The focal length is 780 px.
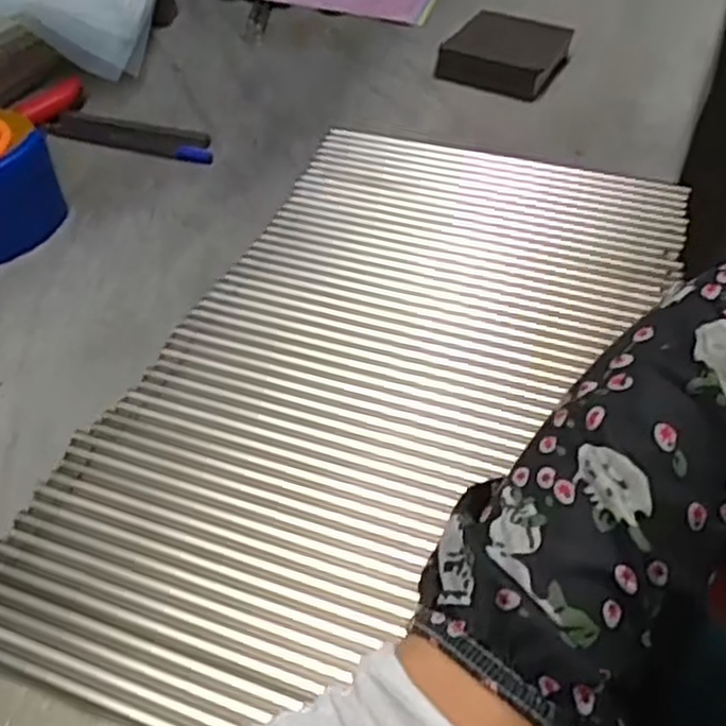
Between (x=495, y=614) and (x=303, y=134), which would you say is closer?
(x=495, y=614)

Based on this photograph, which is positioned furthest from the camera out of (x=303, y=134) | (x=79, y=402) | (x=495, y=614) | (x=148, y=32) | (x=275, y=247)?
(x=148, y=32)

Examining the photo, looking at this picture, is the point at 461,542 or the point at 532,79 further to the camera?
the point at 532,79

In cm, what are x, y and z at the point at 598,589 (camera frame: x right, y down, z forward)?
(7.2, 7.1, 24.7)

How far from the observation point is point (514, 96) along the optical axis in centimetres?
57.0

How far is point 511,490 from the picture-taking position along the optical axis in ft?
0.905

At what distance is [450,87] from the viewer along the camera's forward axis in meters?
0.573

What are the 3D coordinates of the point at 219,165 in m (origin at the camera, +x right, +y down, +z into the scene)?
(-0.096, -0.131, 0.515)

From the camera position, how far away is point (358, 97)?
0.556 m

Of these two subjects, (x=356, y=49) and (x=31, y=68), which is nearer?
(x=31, y=68)

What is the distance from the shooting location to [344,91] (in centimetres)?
56.3

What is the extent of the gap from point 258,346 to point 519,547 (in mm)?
197

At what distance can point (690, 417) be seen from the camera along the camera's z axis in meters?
0.259

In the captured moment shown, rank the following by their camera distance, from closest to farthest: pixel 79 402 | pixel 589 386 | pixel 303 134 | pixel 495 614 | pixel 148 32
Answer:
1. pixel 495 614
2. pixel 589 386
3. pixel 79 402
4. pixel 303 134
5. pixel 148 32

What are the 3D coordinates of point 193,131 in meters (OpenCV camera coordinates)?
(-0.118, -0.160, 0.536)

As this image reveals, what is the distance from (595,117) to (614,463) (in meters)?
0.367

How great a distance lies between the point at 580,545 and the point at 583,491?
18mm

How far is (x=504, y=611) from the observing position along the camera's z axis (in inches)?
9.49

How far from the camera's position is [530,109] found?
1.846ft

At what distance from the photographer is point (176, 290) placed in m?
0.435

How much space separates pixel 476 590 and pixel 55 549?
0.184 metres

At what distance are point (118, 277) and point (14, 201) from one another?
7.5 cm

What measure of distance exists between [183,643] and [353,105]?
38.8 cm
